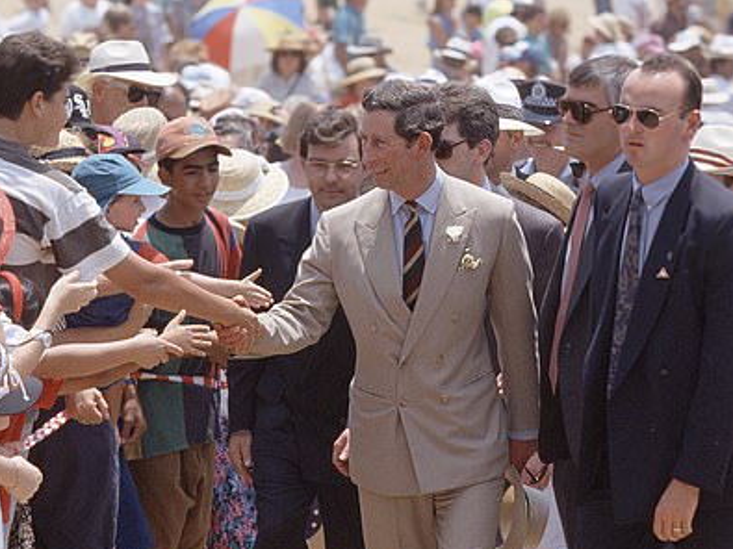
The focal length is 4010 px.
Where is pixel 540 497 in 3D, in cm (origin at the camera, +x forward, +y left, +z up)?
(1411, -61, -79)

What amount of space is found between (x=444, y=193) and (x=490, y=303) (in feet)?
1.38

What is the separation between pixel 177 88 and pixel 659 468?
41.6ft

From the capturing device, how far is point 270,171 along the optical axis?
64.3 ft

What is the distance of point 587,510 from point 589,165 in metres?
2.54

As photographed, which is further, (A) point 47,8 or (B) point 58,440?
(A) point 47,8

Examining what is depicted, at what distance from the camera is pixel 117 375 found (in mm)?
13094

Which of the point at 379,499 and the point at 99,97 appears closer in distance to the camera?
the point at 379,499

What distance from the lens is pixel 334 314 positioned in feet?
49.0

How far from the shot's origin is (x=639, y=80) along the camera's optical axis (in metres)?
13.1

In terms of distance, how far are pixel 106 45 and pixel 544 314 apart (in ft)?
21.6

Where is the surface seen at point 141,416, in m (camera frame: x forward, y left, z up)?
(15.40, 0.86, -0.55)

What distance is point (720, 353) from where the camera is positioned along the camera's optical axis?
40.9 feet

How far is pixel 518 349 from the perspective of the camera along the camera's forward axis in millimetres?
13741

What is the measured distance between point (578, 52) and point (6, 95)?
45648 mm

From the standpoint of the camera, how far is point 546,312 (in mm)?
13491

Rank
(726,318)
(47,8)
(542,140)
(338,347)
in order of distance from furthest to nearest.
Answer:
(47,8) → (542,140) → (338,347) → (726,318)

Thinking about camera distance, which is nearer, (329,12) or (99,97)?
(99,97)

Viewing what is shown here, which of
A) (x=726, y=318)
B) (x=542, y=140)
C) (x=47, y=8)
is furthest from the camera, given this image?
(x=47, y=8)

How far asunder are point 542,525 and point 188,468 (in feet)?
8.22

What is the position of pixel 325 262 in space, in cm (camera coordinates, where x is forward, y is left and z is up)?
(1413, 14, 4)

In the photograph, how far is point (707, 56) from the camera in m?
38.4

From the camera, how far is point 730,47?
40004mm
